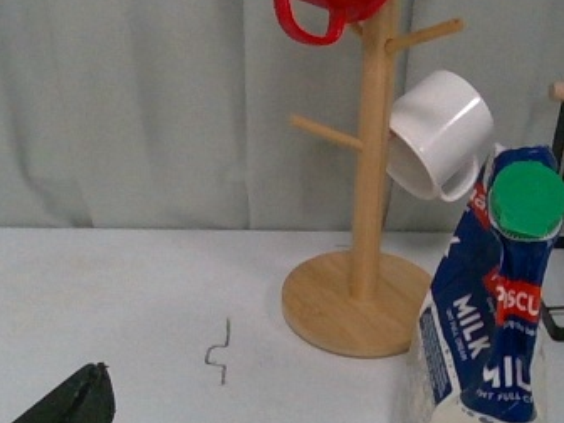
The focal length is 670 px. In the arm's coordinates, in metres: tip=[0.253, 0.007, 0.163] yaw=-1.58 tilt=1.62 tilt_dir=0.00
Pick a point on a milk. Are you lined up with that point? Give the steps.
Milk: at (480, 355)
Where the gripper would land if lowered straight down: below the picture
Offset right in the picture ≈ 0.073 m
Offset up in the picture ≈ 0.169 m
Picture right, in the arm's axes = (cos(yaw), sin(yaw)) = (cos(-1.58), sin(-1.58)) = (-0.009, -1.000)
Picture up, in the arm's axes = (-sin(yaw), cos(yaw)) = (1.000, -0.009)
Move = offset right × picture right + offset up × picture up = 0.073 × (-0.009, -1.000) + 0.169 × (1.000, -0.009) = (0.168, -0.075) m
New position = tip + move = (0.253, 0.007) + (0.168, -0.075) = (0.421, -0.068) m
Length of the move = √(0.168² + (-0.075)²) = 0.184 m
Lined up (within 0.02 m)? 0.184 ≥ 0.02, so no
